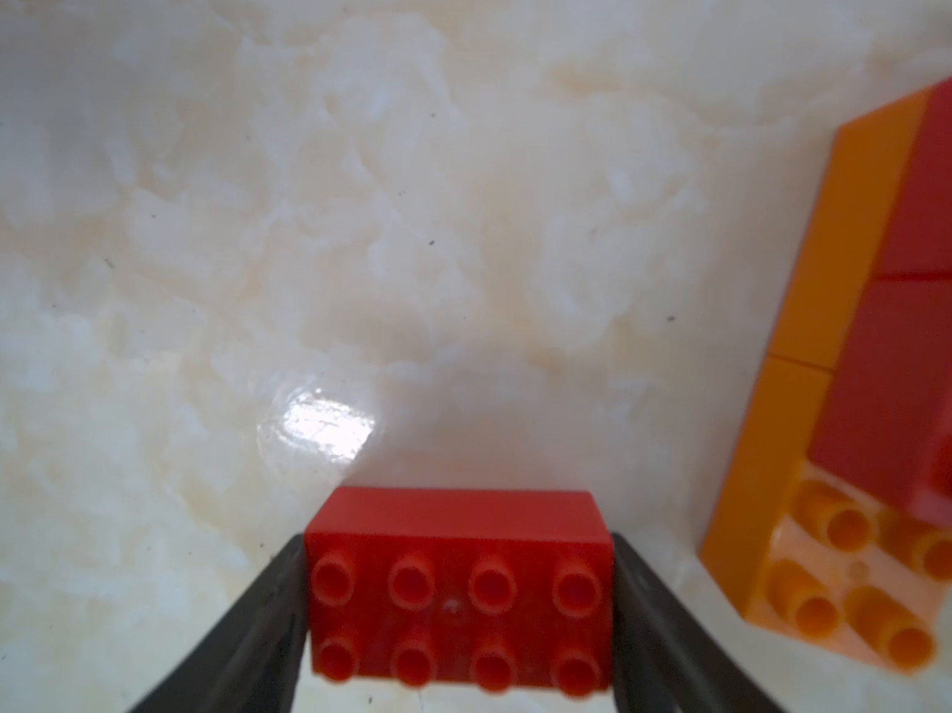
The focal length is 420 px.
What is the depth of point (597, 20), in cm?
9.2
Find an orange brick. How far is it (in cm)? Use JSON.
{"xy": [872, 147], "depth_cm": 7.8}
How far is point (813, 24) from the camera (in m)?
0.09
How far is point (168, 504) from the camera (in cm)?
11.2
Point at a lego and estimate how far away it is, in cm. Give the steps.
Location: (463, 585)
Endpoints: (309, 588), (611, 595)
Size in pixels = √((611 - 309)² + (595 - 588)²) = 302 px
True size ≈ 5.7 cm
Depth = focal length · true size / size in pixels = 420 · 5.7 / 302 = 7.9 cm
